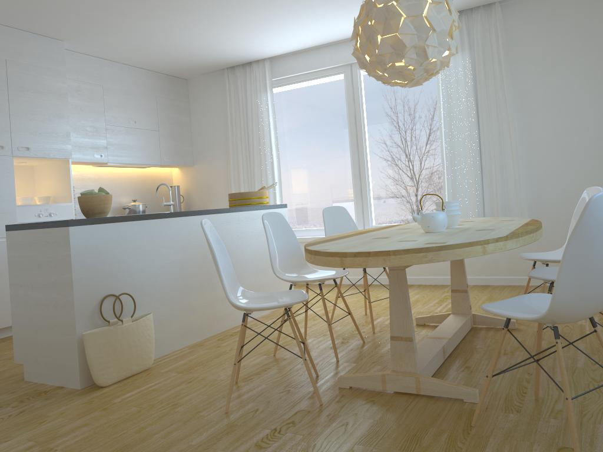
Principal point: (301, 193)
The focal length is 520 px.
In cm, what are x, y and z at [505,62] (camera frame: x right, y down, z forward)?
(193, -124, 493)

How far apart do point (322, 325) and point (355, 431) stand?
6.14 ft

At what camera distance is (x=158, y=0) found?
169 inches

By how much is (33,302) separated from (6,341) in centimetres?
154

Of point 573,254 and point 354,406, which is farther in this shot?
point 354,406

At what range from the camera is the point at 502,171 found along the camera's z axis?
495cm

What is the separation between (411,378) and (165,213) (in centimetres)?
199

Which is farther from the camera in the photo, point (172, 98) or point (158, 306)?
point (172, 98)

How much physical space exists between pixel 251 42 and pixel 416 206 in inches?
97.6

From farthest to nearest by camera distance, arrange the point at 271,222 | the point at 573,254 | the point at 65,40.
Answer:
the point at 65,40, the point at 271,222, the point at 573,254

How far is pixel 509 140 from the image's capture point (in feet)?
16.2

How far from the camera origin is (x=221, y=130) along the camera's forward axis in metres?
6.68

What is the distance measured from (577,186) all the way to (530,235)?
2624 millimetres

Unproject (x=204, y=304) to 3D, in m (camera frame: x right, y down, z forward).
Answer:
(-0.72, 0.83, 3.87)

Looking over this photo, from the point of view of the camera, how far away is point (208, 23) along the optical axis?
16.2ft

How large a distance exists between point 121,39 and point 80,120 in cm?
96

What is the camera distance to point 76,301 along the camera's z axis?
293cm

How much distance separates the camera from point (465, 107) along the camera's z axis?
5094 mm

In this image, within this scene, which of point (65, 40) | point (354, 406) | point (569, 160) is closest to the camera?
point (354, 406)

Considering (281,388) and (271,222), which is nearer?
(281,388)

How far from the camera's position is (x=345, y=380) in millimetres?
2599

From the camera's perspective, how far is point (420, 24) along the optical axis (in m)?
2.84

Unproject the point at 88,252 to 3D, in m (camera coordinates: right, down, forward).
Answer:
(-1.24, 0.35, 3.03)
